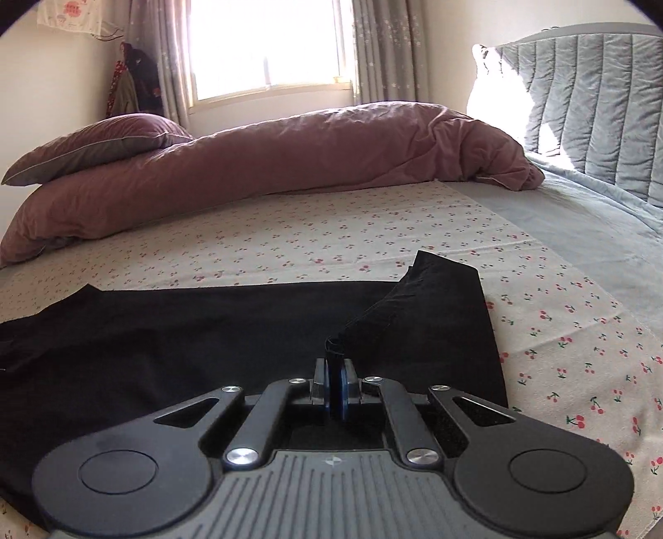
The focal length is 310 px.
- Which sits in front relative to the camera, point [345, 125] or the pants located at [207, 332]?
A: point [345, 125]
B: the pants located at [207, 332]
- B
- which is deeper point [307, 152] or point [159, 234]
A: point [307, 152]
B: point [159, 234]
- A
- Measure how far the pants located at [207, 332] and point [542, 72] are from each other.
A: 541.4 cm
B: 144.9 cm
C: 75.0 cm
D: 280.1 cm
- B
- From the camera, how far is point [318, 248]?
A: 42.5 cm
B: 26.0 cm
C: 15.9 cm
D: 9.7 cm
- A
- hey which is further back, point [311, 131] or point [500, 61]
A: point [500, 61]
B: point [311, 131]
- A
- Is it more than 60 cm from the camera to point [542, 72]?
A: No
B: Yes
- B
